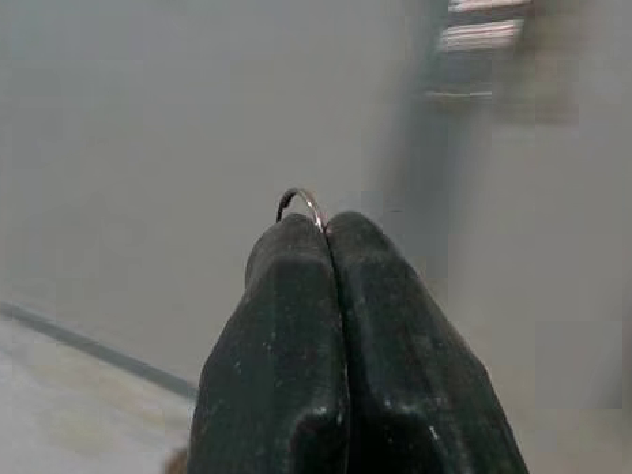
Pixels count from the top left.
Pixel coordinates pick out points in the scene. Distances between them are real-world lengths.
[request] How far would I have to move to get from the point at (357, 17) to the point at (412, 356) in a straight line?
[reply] 9.0 centimetres
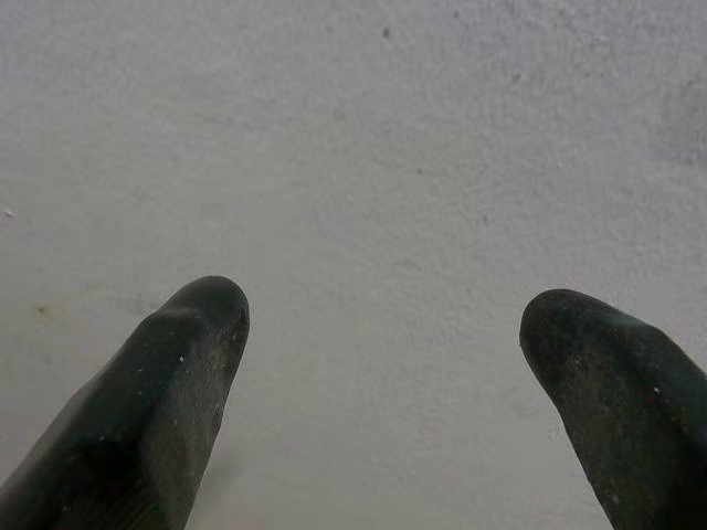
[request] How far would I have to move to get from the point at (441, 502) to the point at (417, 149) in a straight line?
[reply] 19.5 centimetres
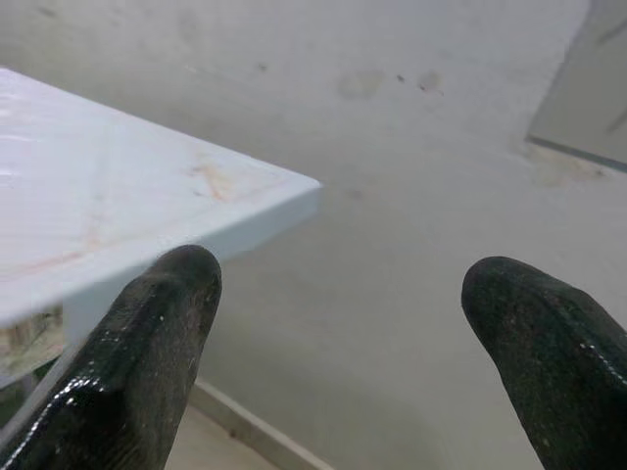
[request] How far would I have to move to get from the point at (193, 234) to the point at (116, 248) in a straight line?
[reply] 6.6 centimetres
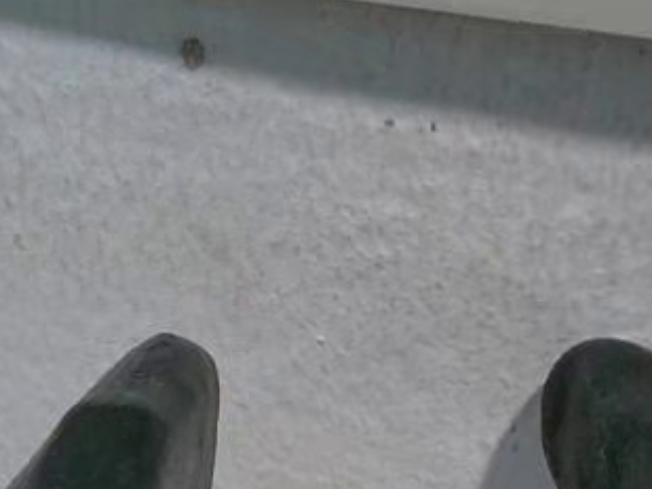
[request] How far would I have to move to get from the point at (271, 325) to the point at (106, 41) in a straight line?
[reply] 4.3 centimetres
